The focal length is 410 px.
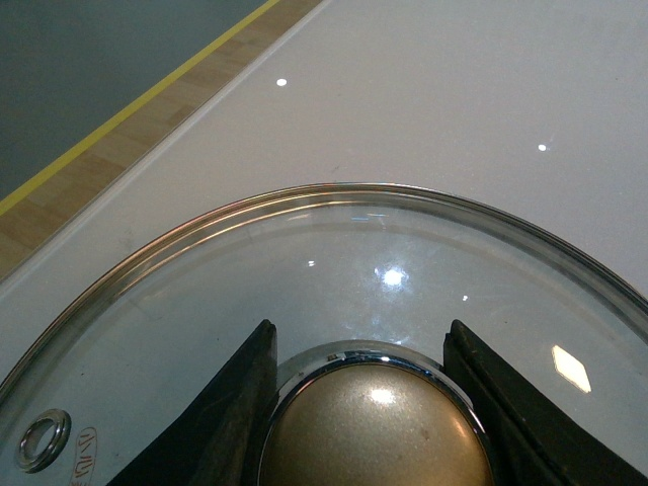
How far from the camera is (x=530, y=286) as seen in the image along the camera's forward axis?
0.161 m

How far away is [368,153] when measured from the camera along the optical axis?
20.8 centimetres

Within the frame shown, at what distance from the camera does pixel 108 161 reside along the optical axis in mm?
1372

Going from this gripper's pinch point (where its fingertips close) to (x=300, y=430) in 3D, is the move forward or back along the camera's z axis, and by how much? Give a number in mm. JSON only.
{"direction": "back", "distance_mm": 30}

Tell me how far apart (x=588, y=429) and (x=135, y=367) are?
15.9 cm

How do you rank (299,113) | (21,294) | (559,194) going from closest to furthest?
(21,294)
(559,194)
(299,113)

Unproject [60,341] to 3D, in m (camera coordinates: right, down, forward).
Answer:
(-0.100, 0.035, 0.152)

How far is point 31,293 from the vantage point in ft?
0.522

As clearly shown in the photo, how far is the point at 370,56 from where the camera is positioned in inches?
10.63

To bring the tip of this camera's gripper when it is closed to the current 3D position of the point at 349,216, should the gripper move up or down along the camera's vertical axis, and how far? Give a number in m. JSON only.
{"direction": "up", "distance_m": 0.036}

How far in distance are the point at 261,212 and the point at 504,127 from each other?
145 millimetres

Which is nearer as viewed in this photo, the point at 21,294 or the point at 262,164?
the point at 21,294

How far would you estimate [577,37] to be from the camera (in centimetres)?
27.9

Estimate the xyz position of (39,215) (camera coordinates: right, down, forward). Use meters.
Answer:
(-0.867, -0.103, 1.226)

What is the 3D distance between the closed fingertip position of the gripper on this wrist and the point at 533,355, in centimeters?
8.3

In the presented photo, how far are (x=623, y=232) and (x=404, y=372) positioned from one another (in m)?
0.151

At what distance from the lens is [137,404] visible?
0.482 ft

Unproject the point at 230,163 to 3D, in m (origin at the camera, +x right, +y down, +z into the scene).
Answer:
(-0.047, -0.043, 0.203)

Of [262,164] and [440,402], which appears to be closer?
[440,402]

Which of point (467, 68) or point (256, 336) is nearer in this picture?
point (256, 336)

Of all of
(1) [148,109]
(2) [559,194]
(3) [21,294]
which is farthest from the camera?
(1) [148,109]

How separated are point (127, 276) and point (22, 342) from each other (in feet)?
0.136

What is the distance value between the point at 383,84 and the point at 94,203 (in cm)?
17.7

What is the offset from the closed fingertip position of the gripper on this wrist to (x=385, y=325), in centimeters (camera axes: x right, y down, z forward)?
(1.5, 0.9, 5.8)

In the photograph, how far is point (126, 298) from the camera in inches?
6.54

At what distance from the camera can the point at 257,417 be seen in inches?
2.94
